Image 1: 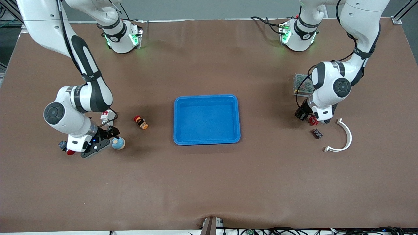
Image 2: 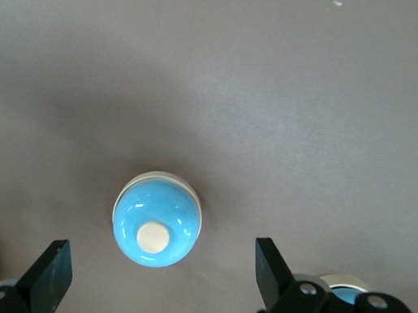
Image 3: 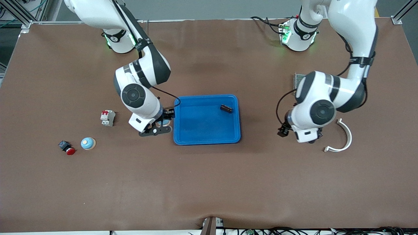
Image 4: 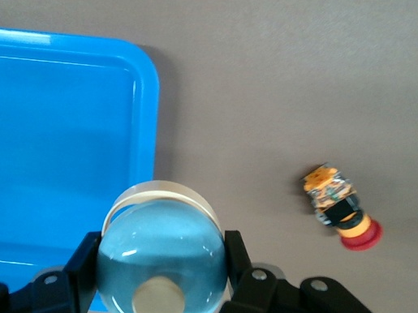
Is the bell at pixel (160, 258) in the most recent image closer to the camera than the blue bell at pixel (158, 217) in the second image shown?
yes

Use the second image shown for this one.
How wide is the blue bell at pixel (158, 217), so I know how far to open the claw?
5.9 cm

